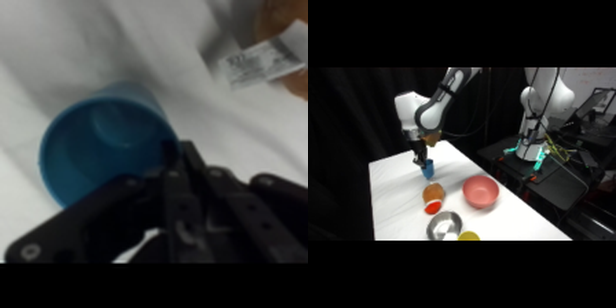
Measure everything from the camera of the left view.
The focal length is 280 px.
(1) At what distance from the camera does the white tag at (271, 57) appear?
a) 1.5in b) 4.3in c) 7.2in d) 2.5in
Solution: c
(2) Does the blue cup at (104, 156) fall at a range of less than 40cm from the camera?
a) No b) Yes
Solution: b
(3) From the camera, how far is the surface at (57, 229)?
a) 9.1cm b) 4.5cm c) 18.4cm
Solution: a
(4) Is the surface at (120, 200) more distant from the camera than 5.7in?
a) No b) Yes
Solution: a
